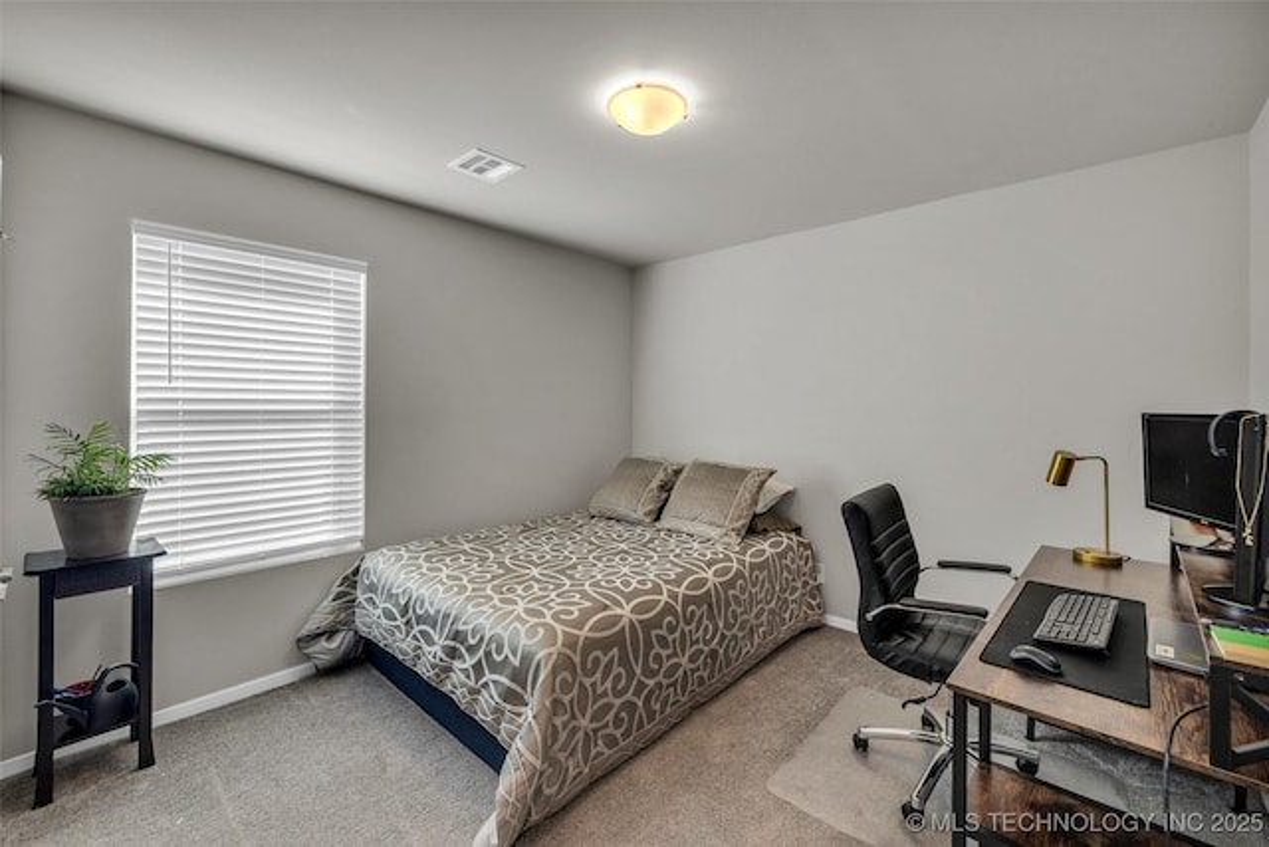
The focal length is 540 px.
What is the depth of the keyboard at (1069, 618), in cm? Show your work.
Opposite edges: (1042, 616), (1113, 627)
True span: about 19.7 cm
Span in the image = sqrt((1113 - 1042)^2 + (627 - 616)^2) = 72 px
Depth = focal length * true span / span in the image = 540 * 19.7 / 72 = 147.8 cm
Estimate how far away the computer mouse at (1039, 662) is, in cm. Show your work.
Opposite edges: (1009, 651), (1062, 670)
True span: about 13.2 cm
Span in the image = sqrt((1062 - 1009)^2 + (670 - 651)^2) = 56 px
Depth = focal length * true span / span in the image = 540 * 13.2 / 56 = 127.3 cm
